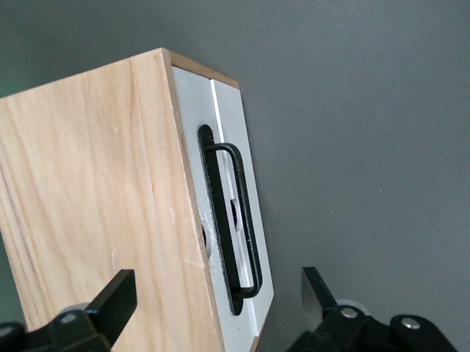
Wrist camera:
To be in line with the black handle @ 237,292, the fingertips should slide 10 millimetres to the right.
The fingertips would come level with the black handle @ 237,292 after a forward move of 135 millimetres.
